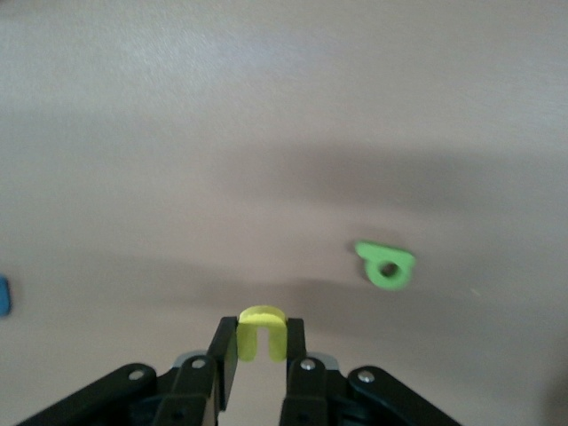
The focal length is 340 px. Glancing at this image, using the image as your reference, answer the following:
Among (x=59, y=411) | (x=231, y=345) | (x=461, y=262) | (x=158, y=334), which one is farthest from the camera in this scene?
(x=158, y=334)

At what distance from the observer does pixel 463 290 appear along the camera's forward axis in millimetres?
203

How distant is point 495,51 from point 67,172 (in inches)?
9.49

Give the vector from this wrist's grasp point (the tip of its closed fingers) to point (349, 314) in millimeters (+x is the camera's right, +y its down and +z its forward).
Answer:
(50, 2, 48)

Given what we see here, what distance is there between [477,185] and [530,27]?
0.256ft

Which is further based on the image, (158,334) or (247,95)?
(158,334)

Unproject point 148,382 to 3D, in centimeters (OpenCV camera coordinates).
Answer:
(-4.4, 5.3, 10.8)

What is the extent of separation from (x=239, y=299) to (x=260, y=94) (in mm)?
122

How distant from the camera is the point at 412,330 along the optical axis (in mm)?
212

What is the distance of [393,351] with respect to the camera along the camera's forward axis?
8.56 inches

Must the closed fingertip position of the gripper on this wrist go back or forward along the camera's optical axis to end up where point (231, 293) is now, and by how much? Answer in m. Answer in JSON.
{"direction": "forward", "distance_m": 0.050}

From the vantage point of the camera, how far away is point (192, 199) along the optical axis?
19.9 centimetres

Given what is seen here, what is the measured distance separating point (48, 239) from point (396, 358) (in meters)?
0.232

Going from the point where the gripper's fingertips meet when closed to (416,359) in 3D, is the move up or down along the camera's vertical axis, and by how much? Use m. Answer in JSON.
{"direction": "down", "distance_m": 0.033}

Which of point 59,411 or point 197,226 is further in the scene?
point 197,226

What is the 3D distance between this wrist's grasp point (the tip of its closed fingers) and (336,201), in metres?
0.083

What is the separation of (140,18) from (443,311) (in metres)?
0.236

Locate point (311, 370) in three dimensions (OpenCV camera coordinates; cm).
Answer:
(0.8, 5.2, 11.4)

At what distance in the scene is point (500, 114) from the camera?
6.89 inches

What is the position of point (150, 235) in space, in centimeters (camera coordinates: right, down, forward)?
(-8.2, 1.3, 20.7)

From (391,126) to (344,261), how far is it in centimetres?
8.0

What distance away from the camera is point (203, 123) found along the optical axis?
187mm

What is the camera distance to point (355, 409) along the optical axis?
104 mm

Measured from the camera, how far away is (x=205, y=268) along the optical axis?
0.691ft

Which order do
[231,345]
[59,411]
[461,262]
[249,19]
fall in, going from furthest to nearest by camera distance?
[461,262], [249,19], [231,345], [59,411]

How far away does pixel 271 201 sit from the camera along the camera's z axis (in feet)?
0.644

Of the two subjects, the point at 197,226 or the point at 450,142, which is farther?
the point at 197,226
